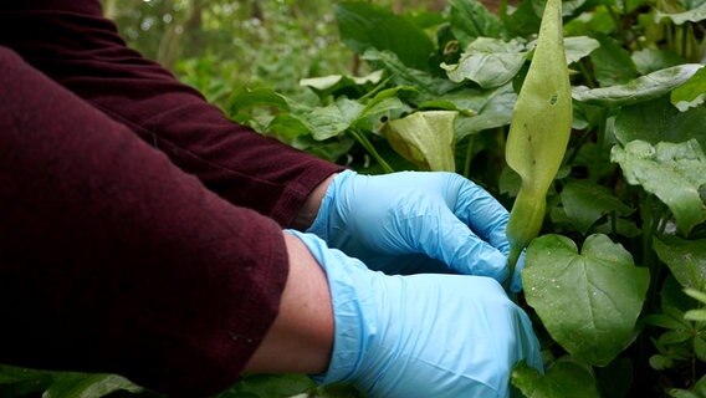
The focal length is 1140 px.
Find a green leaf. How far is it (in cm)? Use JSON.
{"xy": [586, 294], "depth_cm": 73.6}
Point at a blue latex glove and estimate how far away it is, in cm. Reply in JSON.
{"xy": [417, 223], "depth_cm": 90.7}
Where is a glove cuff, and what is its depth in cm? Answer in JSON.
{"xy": [343, 309], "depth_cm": 75.9}
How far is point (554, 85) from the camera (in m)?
0.76
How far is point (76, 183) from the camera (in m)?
0.67
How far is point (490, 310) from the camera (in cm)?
80.6
